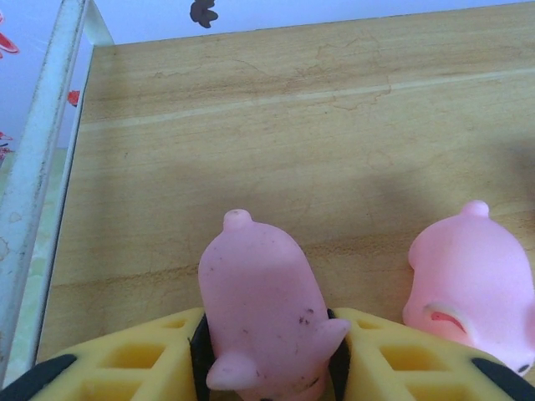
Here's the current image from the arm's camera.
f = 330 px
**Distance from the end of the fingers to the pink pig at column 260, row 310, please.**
22mm.

